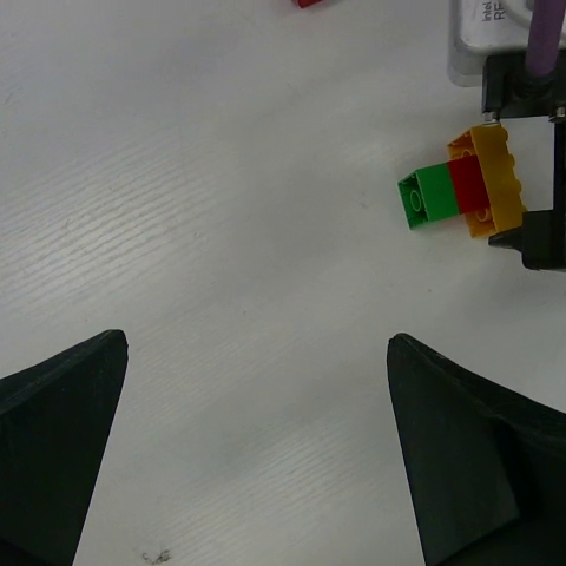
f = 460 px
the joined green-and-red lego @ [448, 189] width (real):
2.9 centimeters.
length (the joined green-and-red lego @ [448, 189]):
4.8 centimeters.
